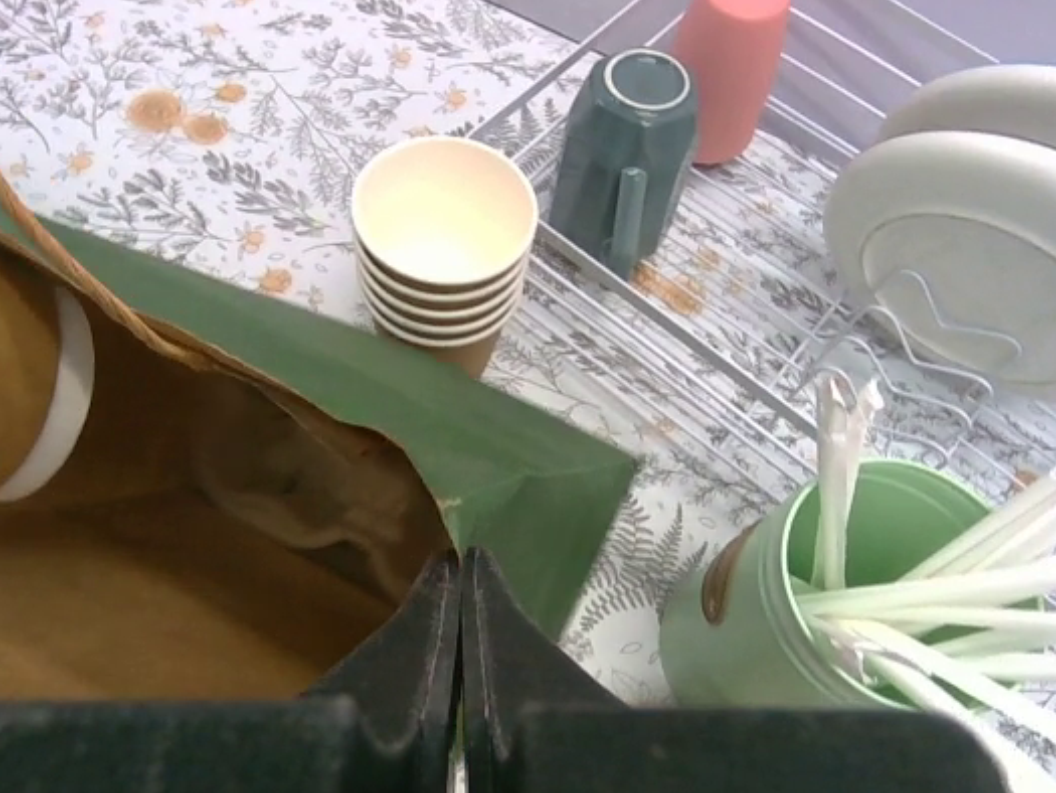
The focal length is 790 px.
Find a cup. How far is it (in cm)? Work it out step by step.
Position in the image: (632, 121)
Edge pixels: (595, 255), (656, 51)
Apparent size = √((656 - 595)² + (255 - 51)²) = 213 px
Physical size ≈ 11.8 cm
Distance from the camera = focal length · physical size / apparent size = 790 · 11.8 / 213 = 43.8 cm
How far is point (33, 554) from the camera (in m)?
0.211
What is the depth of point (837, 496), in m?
0.316
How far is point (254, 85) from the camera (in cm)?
58.5
